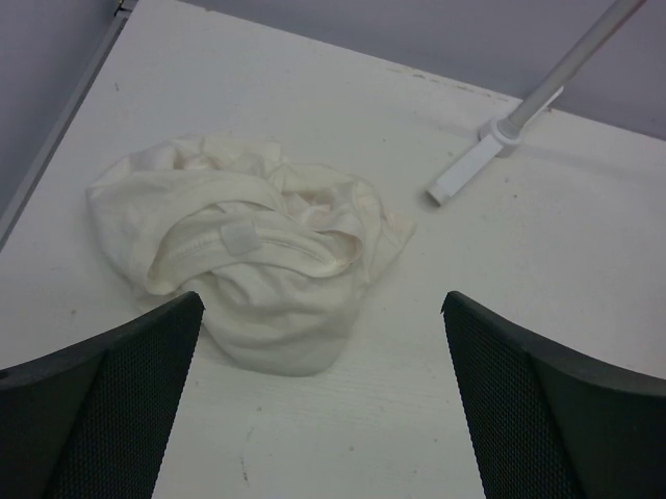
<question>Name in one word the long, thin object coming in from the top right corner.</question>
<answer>Pole</answer>
<question>Find the depth of the point near 323,343.</question>
<answer>Around 37.7 centimeters</answer>
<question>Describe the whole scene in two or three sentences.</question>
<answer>A crumpled piece of cream-coloured fabric lies on a pale, flat surface. A light-coloured pole with a white fitting at its end comes in from the upper right. Two dark gripper fingers reach in from the lower left and lower right.</answer>
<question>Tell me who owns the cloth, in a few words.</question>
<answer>Can't tell from the photo.</answer>
